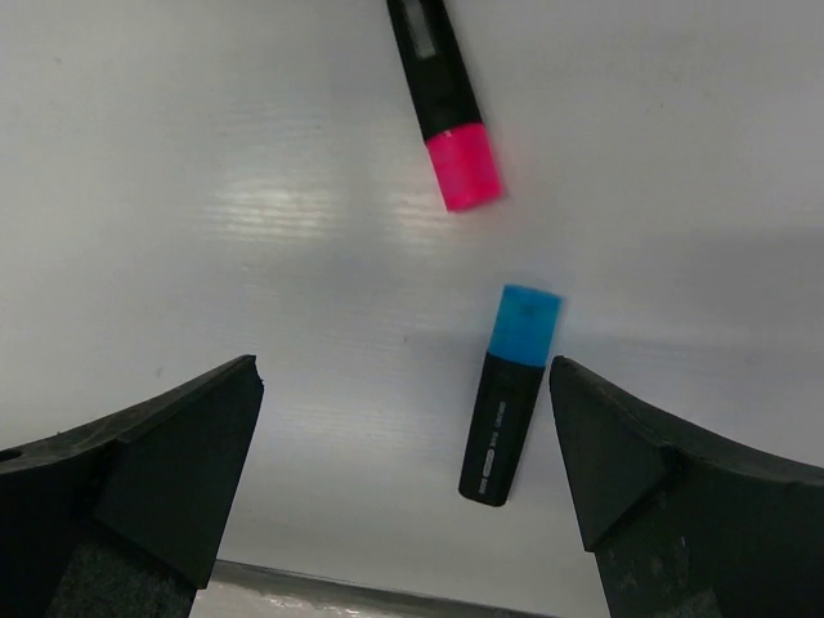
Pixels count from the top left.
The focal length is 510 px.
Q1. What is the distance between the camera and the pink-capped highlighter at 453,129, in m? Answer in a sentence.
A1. The distance between the lens and the pink-capped highlighter at 453,129 is 0.22 metres.

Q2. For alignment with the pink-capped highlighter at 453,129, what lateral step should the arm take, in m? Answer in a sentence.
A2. The left/right displacement of the pink-capped highlighter at 453,129 relative to the tool tip is 0.02 metres right.

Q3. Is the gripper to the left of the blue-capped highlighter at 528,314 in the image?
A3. Yes.

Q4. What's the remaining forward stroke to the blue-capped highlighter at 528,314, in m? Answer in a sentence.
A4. The forward distance from the fingertips along the tool axis to the blue-capped highlighter at 528,314 is 0.06 metres.

